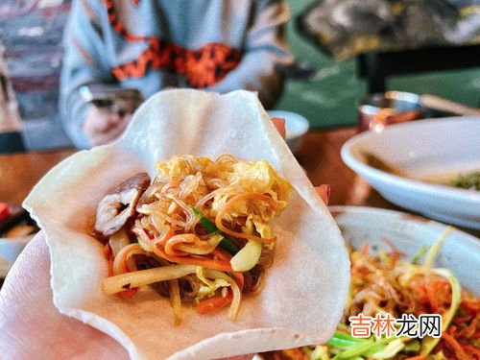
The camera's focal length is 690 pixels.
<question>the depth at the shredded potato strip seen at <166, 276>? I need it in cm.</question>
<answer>34 centimetres</answer>
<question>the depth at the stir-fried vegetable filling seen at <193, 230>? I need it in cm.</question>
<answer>34 centimetres</answer>
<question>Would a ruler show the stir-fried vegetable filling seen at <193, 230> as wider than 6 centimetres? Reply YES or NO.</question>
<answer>YES</answer>
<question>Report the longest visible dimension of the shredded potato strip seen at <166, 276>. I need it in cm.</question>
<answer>6 centimetres</answer>
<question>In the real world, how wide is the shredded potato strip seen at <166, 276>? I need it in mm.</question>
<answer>8 millimetres</answer>
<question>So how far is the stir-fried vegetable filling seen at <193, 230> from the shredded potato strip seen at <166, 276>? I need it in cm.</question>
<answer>3 centimetres</answer>
